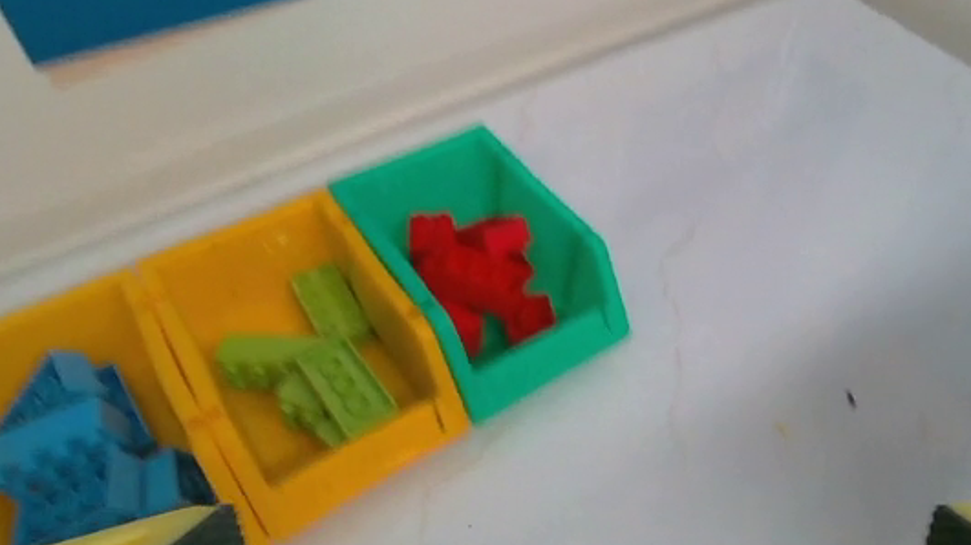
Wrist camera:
> Which way must the bright green bin at column 586, row 317 move to reach the orange-yellow bin at column 165, row 317, left or right?
left
> Does the gripper overshoot the bright green bin at column 586, row 317 with its fingertips when it advances 60 centimetres in its pointing direction?
Yes
